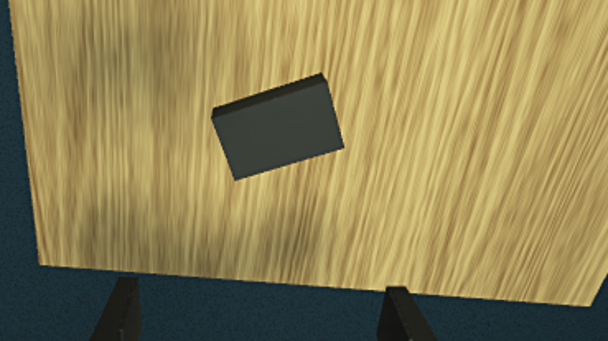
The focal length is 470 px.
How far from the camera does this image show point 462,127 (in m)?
0.381

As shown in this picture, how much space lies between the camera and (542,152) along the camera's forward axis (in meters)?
0.400

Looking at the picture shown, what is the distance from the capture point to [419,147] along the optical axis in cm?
38.4

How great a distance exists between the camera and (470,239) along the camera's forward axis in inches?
16.87

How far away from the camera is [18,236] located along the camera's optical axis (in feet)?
4.118

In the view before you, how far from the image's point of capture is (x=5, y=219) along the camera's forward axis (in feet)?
4.026

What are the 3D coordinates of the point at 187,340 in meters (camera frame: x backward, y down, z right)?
(-1.497, 0.557, -0.388)

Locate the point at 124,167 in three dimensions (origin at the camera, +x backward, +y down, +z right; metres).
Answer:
(-0.357, -0.002, -0.145)

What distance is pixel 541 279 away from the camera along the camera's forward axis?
45.6 centimetres

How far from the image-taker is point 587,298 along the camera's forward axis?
0.472 meters

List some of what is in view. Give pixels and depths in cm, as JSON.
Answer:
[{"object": "box", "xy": [277, 127], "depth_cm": 33.4}]
